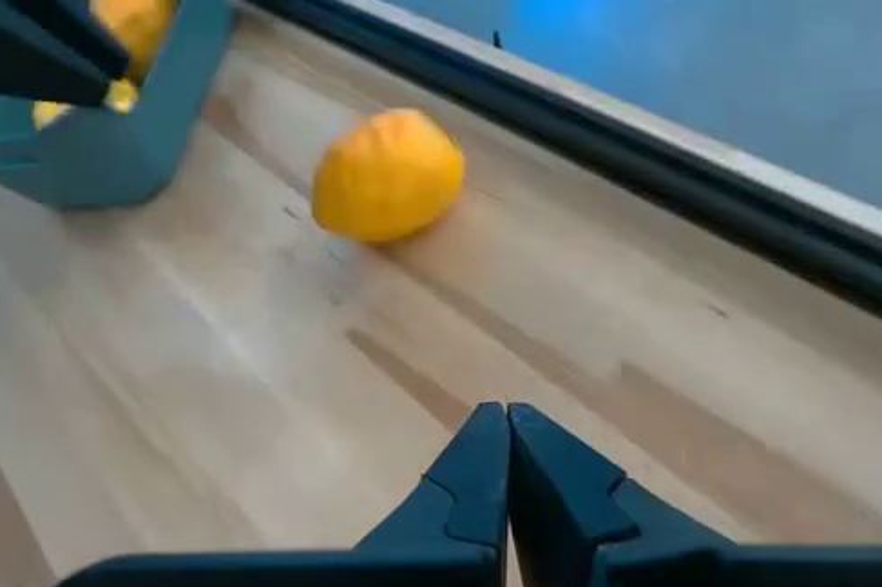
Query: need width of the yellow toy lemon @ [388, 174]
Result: About 7.4 cm
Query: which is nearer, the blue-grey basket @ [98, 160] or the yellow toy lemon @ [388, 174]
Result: The yellow toy lemon
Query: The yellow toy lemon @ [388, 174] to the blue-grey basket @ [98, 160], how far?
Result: About 19.1 cm
